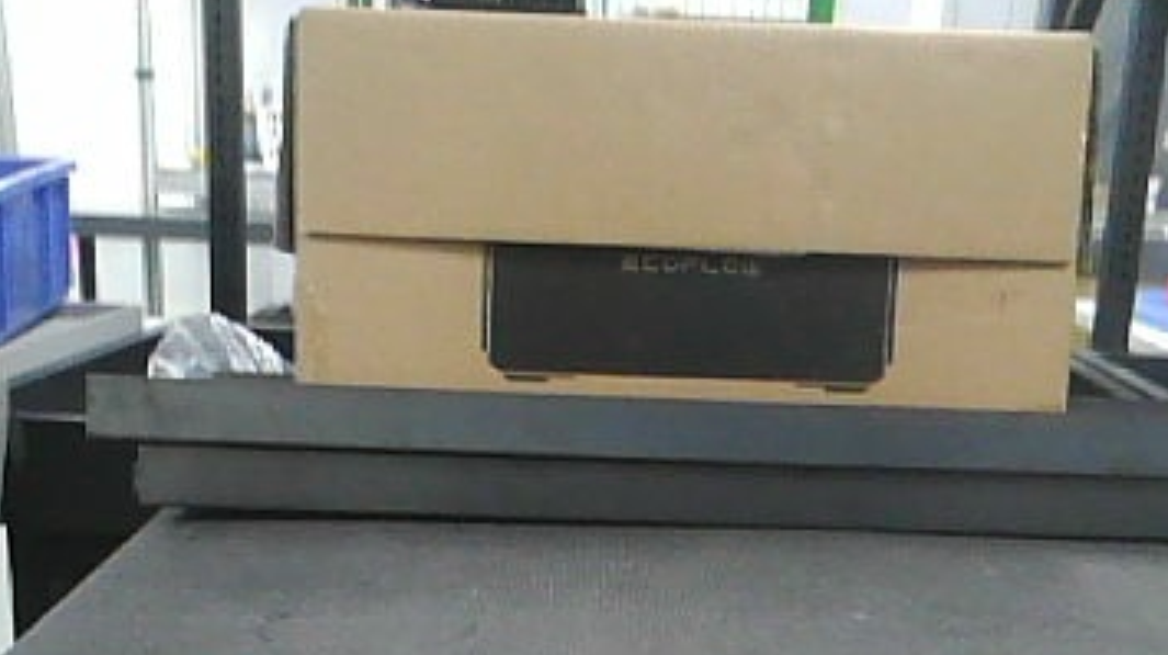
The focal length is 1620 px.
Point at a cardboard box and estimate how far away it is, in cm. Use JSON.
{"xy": [682, 212], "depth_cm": 91.9}
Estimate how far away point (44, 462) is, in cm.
127.8
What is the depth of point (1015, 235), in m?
0.927
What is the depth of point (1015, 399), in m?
0.941
